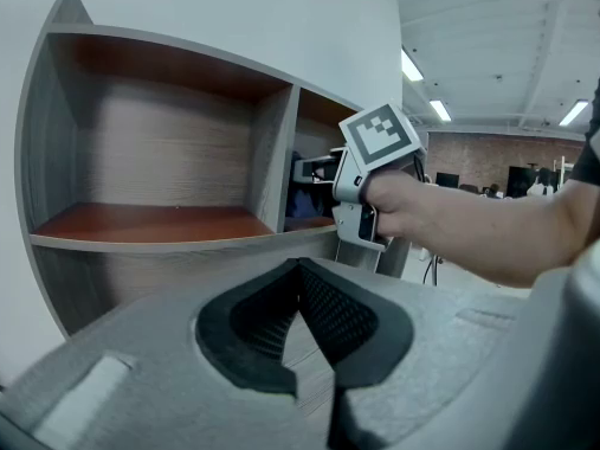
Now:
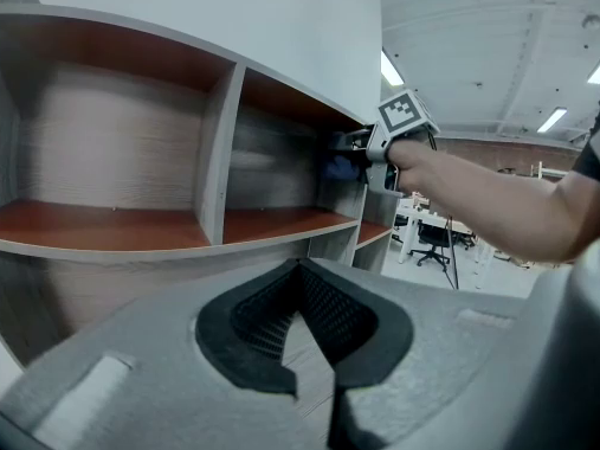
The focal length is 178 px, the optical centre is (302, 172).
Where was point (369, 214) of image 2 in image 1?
hidden
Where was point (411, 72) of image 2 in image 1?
[431, 67]
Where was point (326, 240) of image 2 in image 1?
hidden
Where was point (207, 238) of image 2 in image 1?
[269, 228]
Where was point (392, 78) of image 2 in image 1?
[411, 74]
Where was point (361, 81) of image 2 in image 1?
[384, 83]
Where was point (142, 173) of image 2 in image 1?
[200, 175]
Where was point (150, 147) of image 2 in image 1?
[207, 152]
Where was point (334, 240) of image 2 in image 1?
hidden
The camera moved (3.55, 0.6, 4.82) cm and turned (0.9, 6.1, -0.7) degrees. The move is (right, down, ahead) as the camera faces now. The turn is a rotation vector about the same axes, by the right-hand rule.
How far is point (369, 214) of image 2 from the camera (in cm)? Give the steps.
Match in image 1: hidden, so can't triangulate
Estimated depth ≈ 62.6 cm
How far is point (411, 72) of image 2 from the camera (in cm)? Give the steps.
Match in image 1: (431, 67)
Lens distortion: too large to triangulate
Estimated depth ≈ 251.4 cm
